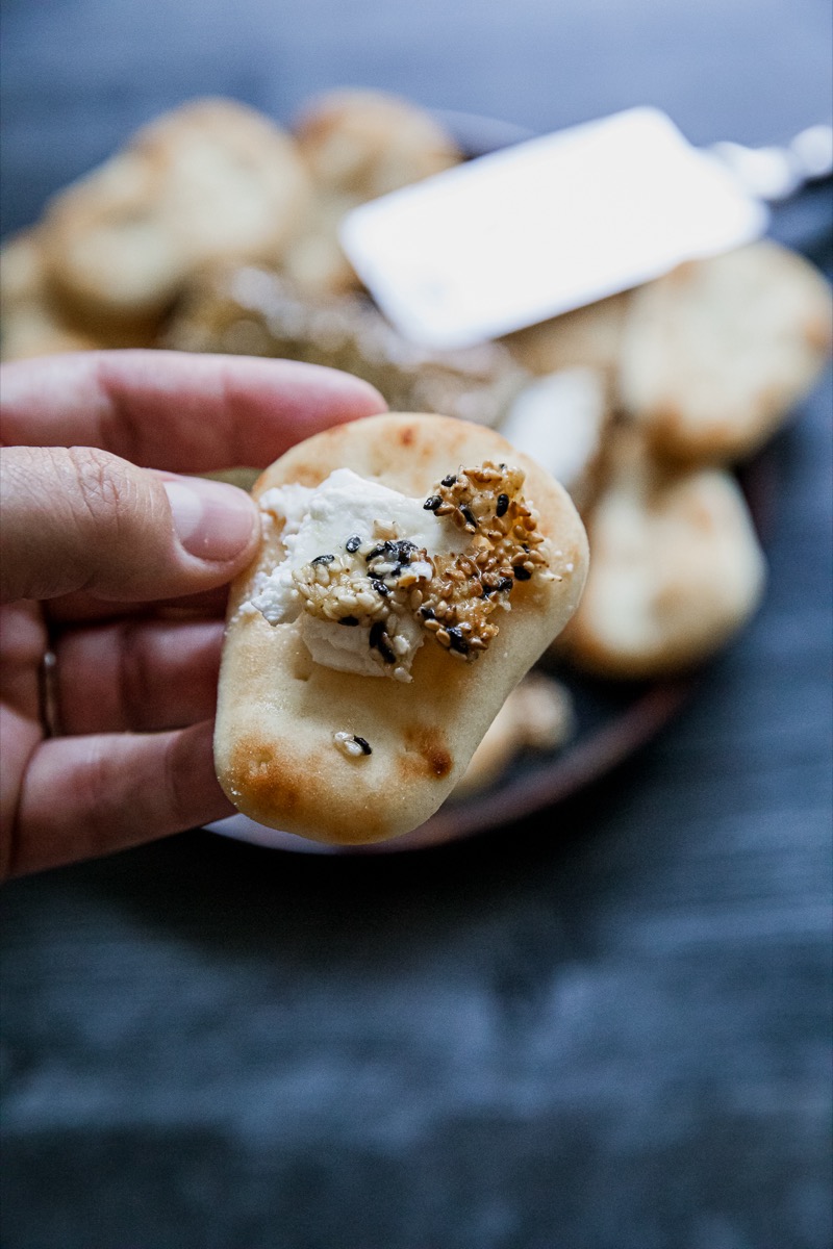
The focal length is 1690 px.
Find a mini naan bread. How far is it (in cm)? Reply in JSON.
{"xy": [380, 711], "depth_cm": 23.7}
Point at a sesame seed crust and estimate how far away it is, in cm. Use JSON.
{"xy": [432, 580], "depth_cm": 23.2}
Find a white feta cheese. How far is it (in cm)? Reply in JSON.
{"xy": [331, 536], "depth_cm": 23.8}
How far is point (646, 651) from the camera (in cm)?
33.7
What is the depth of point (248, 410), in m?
0.29
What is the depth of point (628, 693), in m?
0.34
